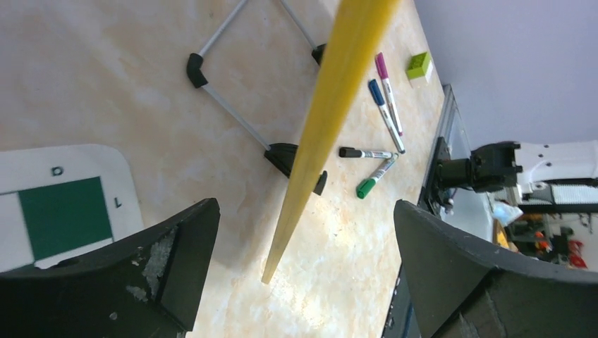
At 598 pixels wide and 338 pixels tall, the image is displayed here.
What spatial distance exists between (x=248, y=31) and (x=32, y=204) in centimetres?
21.6

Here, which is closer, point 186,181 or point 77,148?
point 77,148

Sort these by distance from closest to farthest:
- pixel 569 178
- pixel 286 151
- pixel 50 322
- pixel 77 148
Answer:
pixel 50 322 < pixel 77 148 < pixel 286 151 < pixel 569 178

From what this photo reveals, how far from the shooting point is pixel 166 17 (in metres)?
0.224

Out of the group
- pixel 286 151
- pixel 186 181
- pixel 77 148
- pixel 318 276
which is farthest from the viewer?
pixel 318 276

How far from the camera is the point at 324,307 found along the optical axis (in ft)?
1.093

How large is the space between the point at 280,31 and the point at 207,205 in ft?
0.806

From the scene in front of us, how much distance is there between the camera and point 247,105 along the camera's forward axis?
27.6 centimetres

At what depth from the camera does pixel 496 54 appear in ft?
2.416

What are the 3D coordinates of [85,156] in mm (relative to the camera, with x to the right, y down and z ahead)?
(-127, -7, 176)

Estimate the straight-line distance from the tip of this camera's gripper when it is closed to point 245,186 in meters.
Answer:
0.127

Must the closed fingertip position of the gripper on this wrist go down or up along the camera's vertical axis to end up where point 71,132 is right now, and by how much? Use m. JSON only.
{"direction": "up", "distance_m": 0.040}

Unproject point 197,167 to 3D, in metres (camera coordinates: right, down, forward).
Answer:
(-0.081, -0.001, 0.232)

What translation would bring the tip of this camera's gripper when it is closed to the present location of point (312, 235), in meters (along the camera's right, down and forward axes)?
(0.009, 0.052, 0.180)

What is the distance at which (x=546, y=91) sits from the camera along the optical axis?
2.456 ft

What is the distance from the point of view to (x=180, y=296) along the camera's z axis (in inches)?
4.26

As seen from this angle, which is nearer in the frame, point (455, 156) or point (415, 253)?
point (415, 253)

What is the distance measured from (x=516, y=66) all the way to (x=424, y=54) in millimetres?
304

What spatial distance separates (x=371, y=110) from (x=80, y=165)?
1.254 ft

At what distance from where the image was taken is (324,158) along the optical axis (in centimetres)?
6.2

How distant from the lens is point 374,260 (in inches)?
16.85

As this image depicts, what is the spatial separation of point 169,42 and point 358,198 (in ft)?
0.941

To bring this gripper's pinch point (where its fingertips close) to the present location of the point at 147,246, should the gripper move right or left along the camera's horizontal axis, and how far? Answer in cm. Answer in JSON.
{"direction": "left", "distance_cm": 4.5}

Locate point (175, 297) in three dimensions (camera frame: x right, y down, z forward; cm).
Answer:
(-4.4, 4.4, 10.4)

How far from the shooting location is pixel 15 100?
156 millimetres

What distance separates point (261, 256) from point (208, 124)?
4.85 inches

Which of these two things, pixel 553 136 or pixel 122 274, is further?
pixel 553 136
